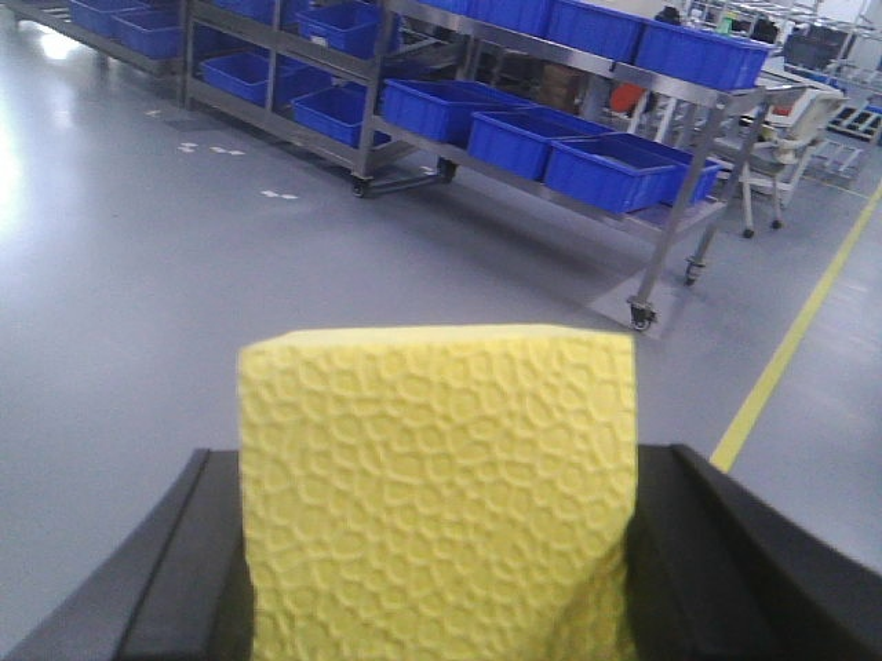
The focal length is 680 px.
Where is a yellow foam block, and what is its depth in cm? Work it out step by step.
Location: (438, 475)
Edge pixels: (244, 493), (634, 493)
Size in pixels = 634 - 244 = 390 px
Physical size: about 5.3 cm
Distance from the camera = focal length * physical size / size in pixels = 680 * 5.3 / 390 = 9.2 cm
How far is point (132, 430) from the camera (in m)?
1.559
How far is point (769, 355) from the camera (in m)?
2.574
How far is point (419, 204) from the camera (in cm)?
330.5
